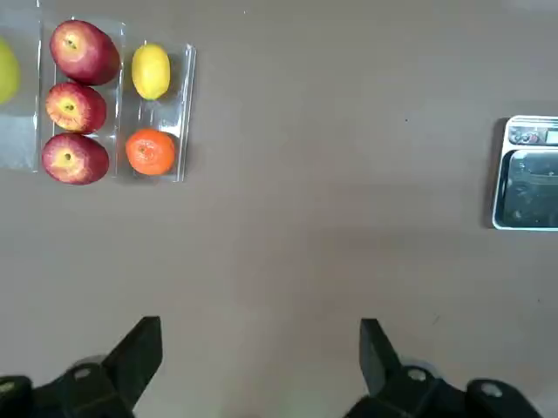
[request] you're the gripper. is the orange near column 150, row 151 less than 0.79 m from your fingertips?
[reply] yes
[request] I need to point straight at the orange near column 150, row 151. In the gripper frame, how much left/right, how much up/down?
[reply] left 0.201 m, up 0.099 m
